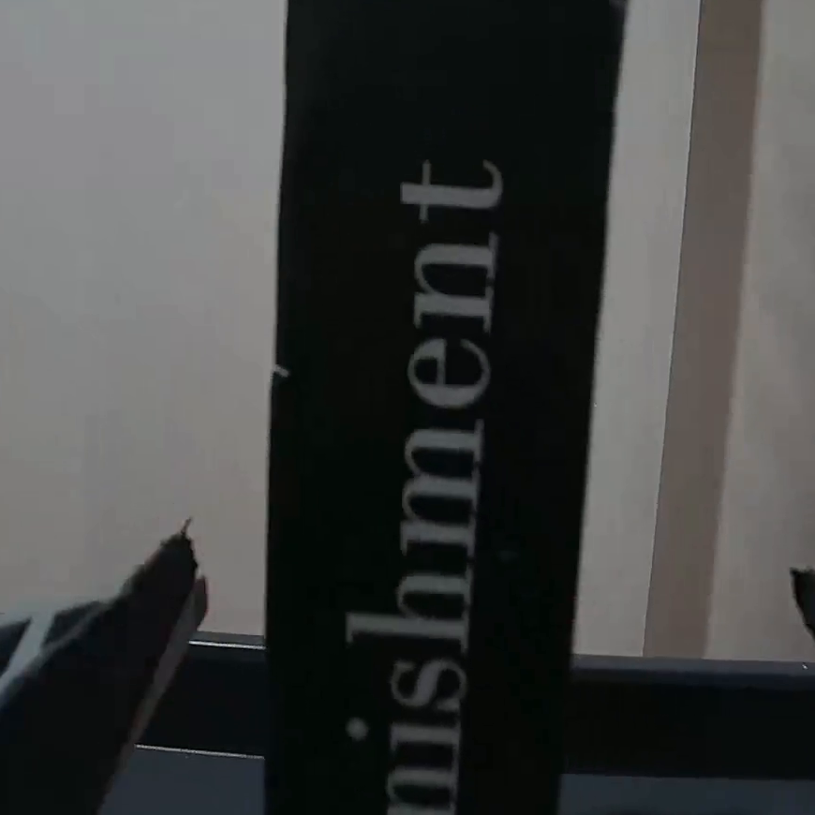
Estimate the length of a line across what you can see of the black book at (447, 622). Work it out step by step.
True size ≈ 3.9 cm
Edges: (267, 612), (571, 630)
Apparent size = sqrt((571 - 267)^2 + (630 - 612)^2) = 305 px
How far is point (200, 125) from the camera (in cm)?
148.6
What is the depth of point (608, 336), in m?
1.370
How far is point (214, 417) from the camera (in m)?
1.553
